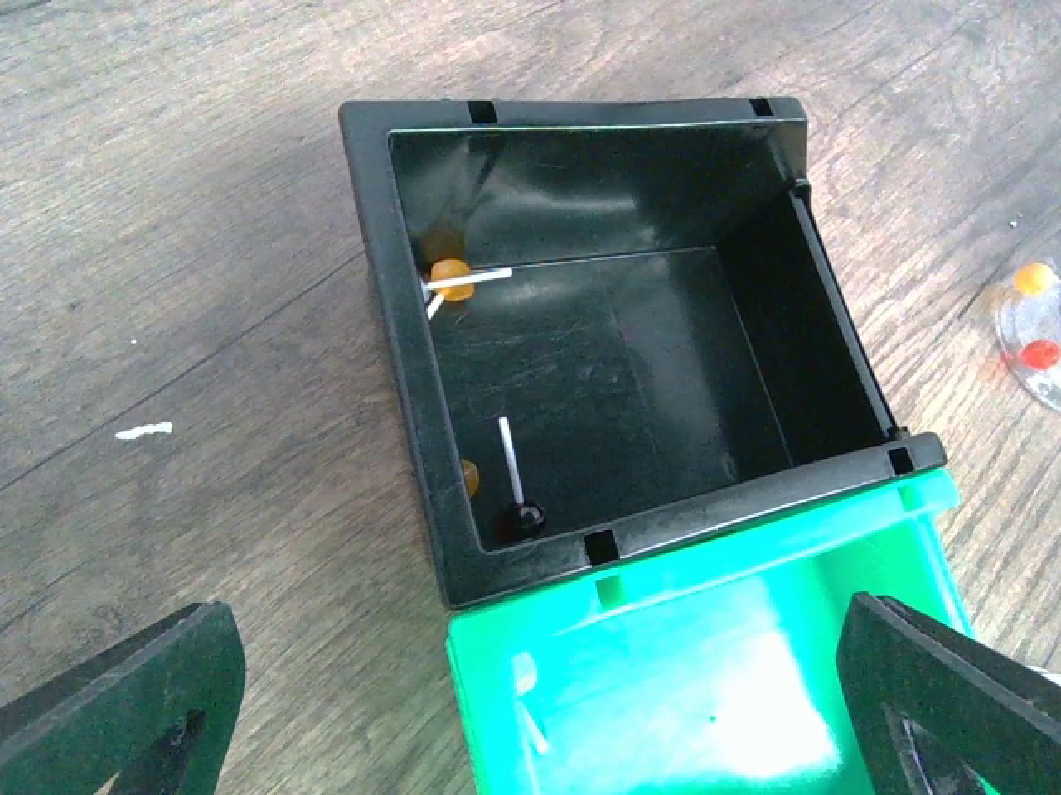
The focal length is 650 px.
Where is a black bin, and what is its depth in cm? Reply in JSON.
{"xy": [668, 355], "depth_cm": 25.0}
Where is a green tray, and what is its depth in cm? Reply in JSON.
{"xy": [675, 671], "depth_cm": 21.6}
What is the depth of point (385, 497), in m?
0.208
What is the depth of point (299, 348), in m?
0.213
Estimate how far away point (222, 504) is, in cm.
19.3
